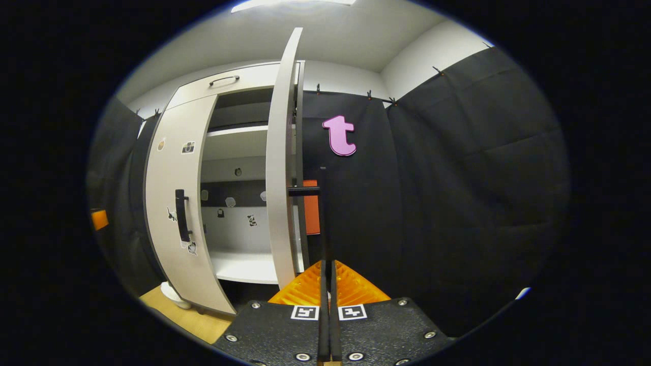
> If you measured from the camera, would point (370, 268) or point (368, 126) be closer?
Point (370, 268).
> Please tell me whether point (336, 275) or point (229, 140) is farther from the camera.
Point (229, 140).
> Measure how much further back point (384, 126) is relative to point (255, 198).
11 inches.
